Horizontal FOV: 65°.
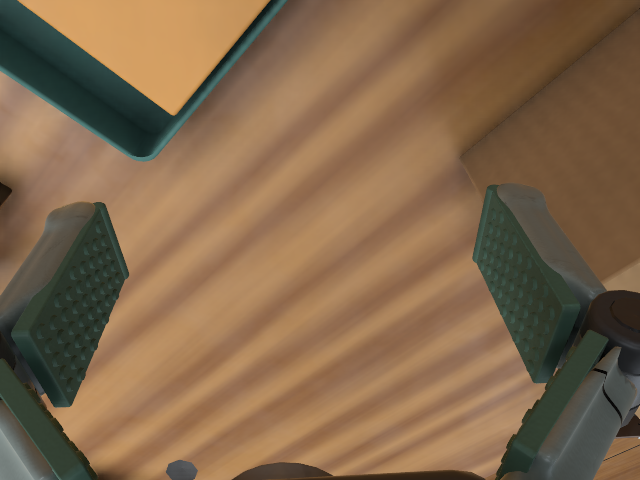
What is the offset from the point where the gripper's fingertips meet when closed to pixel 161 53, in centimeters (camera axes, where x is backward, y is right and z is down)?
(-8.1, -6.3, -7.7)

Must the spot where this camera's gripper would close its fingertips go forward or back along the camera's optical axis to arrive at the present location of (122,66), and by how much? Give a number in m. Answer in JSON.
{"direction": "forward", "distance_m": 0.084}

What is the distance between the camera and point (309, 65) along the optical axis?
26.3 cm

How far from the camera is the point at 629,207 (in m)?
0.20

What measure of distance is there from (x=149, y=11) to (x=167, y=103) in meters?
0.04

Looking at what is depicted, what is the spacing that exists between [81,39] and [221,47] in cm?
5.8

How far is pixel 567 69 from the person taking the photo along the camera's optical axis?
0.878 feet

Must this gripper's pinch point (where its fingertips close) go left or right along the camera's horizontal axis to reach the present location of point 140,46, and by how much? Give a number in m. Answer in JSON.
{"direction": "left", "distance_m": 0.071}

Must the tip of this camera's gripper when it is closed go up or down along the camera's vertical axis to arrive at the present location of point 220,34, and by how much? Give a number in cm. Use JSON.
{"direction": "up", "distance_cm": 8.4}

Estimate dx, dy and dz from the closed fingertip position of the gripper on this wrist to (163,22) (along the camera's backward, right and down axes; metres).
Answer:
(-0.073, -0.059, -0.087)

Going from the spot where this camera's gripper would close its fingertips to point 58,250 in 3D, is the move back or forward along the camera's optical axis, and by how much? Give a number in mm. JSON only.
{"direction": "back", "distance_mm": 25}

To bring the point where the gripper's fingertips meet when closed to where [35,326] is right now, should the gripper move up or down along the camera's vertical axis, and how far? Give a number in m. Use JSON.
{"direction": "down", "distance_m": 0.019}

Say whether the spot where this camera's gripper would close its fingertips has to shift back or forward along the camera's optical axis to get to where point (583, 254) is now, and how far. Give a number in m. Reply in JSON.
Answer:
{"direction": "forward", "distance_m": 0.064}

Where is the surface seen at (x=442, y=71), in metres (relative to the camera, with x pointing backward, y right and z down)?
(-0.268, 0.065, -0.089)

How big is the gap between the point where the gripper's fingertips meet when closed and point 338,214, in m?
0.19

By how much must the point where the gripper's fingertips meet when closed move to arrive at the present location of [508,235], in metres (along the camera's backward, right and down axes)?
(0.018, 0.049, 0.002)

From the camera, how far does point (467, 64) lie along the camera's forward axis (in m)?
0.27

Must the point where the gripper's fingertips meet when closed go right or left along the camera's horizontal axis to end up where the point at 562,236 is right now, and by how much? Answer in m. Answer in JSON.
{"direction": "right", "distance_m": 0.059}

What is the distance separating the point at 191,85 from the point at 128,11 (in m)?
0.04

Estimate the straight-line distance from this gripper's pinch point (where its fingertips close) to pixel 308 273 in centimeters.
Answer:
21.7
